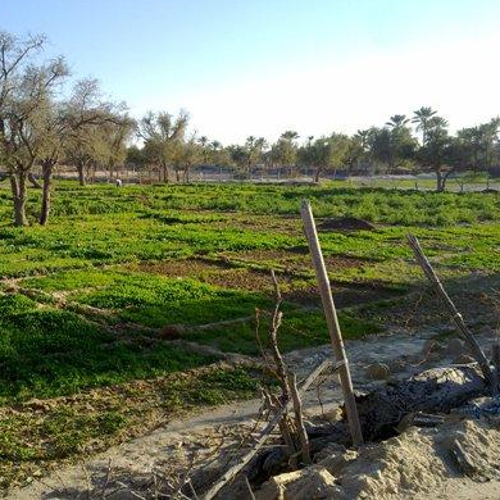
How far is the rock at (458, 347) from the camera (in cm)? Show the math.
Edge pixels: (446, 347), (465, 347)
Real span ~ 31.2 cm
Span in the image = 465 - 446 = 19 px
Focal length ~ 650 px
Distance from the camera = focal length * real span / span in the image = 650 * 31.2 / 19 = 1067.4 cm
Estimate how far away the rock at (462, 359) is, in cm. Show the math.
Edge pixels: (453, 360), (474, 360)
Real span ~ 29.7 cm
Span in the image = 474 - 453 = 21 px
Distance from the camera = focal length * real span / span in the image = 650 * 29.7 / 21 = 919.3 cm
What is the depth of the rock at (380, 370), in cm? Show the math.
Edge pixels: (366, 371), (390, 371)
Real span ~ 34.9 cm
Span in the image = 390 - 366 = 24 px
Distance from the camera = focal length * real span / span in the image = 650 * 34.9 / 24 = 945.2 cm
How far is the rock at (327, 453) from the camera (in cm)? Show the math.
Edge pixels: (314, 460), (343, 445)
Real span ~ 28.6 cm
Span in the image = sqrt((343 - 314)**2 + (460 - 445)**2) = 33 px
Distance from the camera = focal length * real span / span in the image = 650 * 28.6 / 33 = 563.3 cm
